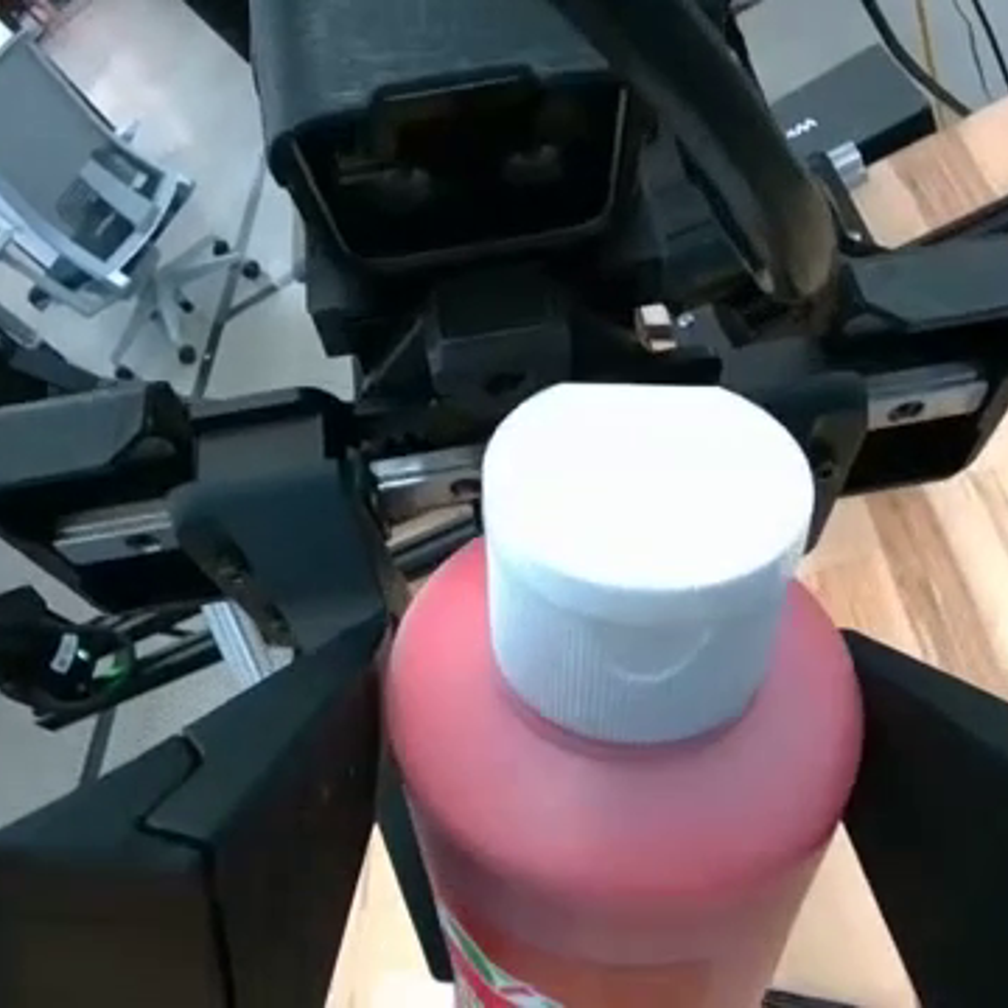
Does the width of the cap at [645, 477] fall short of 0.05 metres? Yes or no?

yes

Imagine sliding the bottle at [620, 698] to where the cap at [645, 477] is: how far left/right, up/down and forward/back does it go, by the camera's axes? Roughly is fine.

right: 0.00 metres, up: 0.02 metres, back: 0.00 metres

